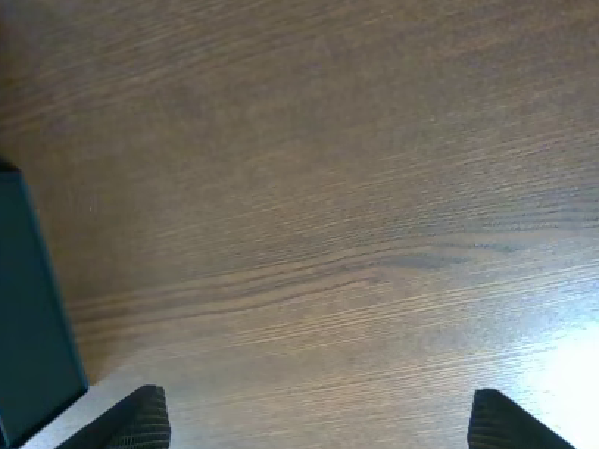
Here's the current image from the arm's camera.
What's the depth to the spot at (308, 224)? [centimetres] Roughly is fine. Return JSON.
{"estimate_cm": 34}
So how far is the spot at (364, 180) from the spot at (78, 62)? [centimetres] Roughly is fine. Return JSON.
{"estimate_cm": 22}
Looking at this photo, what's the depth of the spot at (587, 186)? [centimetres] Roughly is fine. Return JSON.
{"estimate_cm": 30}
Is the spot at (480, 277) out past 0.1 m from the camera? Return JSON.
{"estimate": true}
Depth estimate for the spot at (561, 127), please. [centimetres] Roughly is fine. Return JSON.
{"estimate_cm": 30}
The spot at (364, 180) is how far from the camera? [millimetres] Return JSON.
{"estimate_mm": 328}
